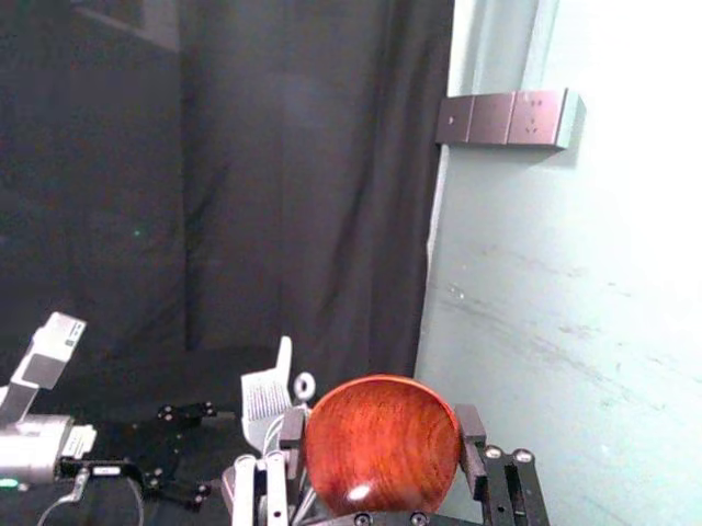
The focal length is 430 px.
Relative to the camera, point (x=340, y=350) is deeper than point (x=491, y=419) by 6.2 in.
The range from the camera to point (x=449, y=262) is 35.5 in.
The z-distance from the camera to point (x=430, y=264) is 37.0 in.
Measured in 3D, the distance from point (x=491, y=419) to point (x=449, y=262) is 12.5 in.
A string stretched from point (x=441, y=79) to point (x=441, y=61) would measure 1.3 in.
Point (x=340, y=350) lies at a distance from point (x=430, y=264) of about 10.9 in.
Relative to the camera, point (x=441, y=79) sits at a depth of 33.3 in.
